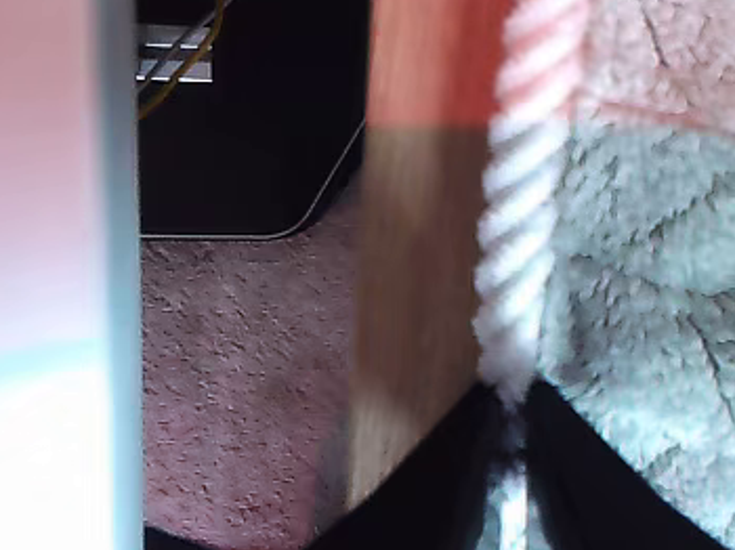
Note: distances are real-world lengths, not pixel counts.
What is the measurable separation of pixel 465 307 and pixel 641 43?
0.138ft

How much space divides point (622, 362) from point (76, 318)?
0.073m

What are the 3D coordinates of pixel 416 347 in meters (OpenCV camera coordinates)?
(0.007, 0.010, 0.131)

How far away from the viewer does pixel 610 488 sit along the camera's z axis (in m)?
0.096

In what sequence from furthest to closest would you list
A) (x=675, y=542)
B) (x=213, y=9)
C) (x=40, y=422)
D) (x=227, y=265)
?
(x=227, y=265) > (x=213, y=9) > (x=40, y=422) > (x=675, y=542)

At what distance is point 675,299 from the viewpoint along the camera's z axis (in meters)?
0.124

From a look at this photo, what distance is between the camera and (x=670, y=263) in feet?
0.400

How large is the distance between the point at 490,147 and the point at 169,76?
614 millimetres

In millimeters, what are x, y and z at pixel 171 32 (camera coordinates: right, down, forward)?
(-138, -172, 688)

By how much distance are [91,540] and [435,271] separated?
0.207 ft

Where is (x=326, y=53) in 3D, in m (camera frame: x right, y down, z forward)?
(-0.030, -0.163, 0.698)

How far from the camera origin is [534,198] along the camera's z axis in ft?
0.383

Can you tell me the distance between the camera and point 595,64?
115 millimetres

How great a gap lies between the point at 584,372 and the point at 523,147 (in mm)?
32

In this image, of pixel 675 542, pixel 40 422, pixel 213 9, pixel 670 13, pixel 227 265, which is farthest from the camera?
pixel 227 265

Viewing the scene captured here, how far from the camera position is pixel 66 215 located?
130mm

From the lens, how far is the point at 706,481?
131 millimetres

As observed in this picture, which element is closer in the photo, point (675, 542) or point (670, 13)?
point (675, 542)

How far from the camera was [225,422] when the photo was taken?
0.929 m

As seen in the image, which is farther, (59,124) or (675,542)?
(59,124)

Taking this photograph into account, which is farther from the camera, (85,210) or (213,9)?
(213,9)

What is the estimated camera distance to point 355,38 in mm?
697

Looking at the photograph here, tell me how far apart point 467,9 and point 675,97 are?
0.029 m
